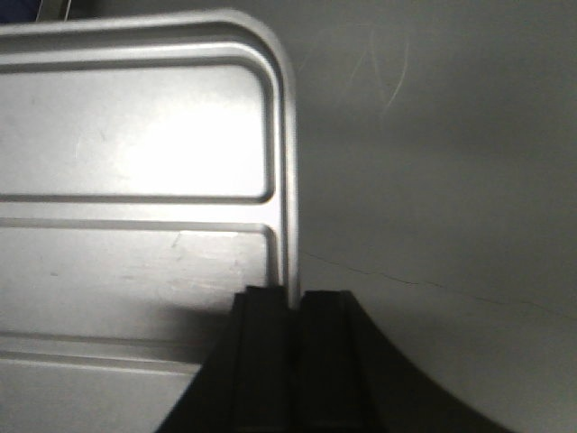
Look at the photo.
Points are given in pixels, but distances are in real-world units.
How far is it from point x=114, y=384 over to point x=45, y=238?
0.043 m.
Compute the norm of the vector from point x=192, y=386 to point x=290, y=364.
0.020 m.
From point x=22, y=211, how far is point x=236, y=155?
0.061 m.
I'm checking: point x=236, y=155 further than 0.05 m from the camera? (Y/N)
Y.
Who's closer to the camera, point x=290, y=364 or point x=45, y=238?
Point x=290, y=364.
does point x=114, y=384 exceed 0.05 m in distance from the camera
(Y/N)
Y.
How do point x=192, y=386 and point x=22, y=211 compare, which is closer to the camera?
Point x=192, y=386.
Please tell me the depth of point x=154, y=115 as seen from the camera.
0.107 m.
